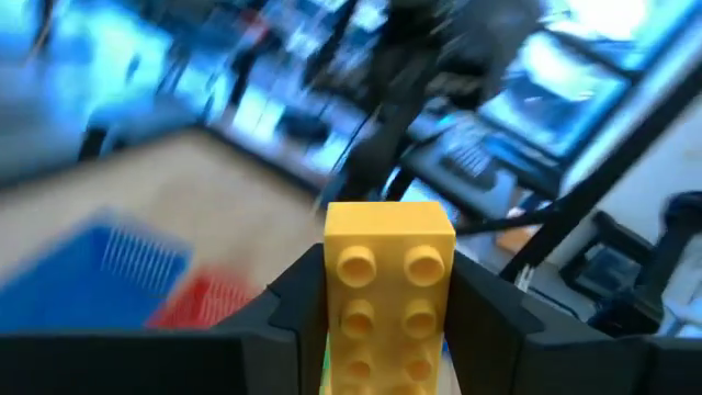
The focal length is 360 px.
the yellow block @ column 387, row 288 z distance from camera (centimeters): 8.8
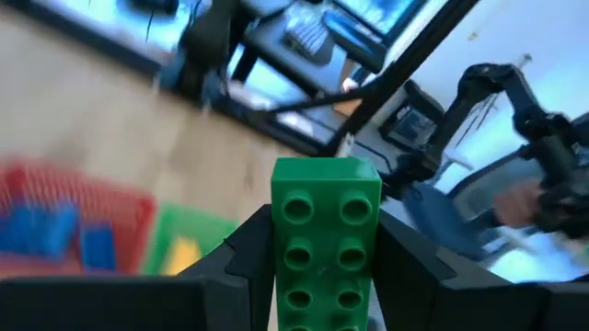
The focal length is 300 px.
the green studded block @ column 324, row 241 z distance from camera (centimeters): 9.0
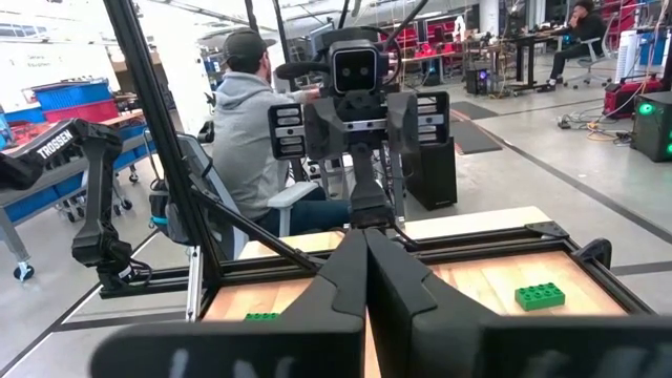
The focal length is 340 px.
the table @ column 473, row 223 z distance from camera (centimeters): 79.2
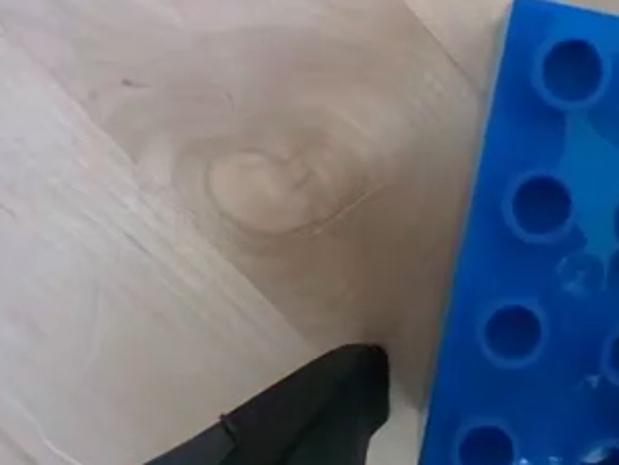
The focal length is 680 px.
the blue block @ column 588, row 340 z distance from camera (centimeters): 7.9
